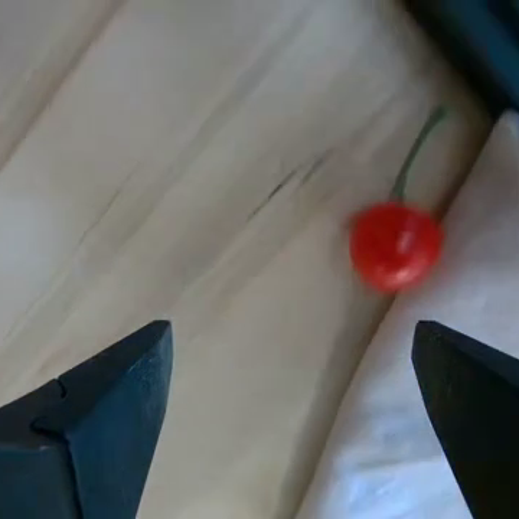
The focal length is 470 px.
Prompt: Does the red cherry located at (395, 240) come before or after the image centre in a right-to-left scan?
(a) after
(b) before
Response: (b) before

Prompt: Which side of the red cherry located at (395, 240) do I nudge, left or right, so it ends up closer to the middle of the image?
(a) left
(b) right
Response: (b) right

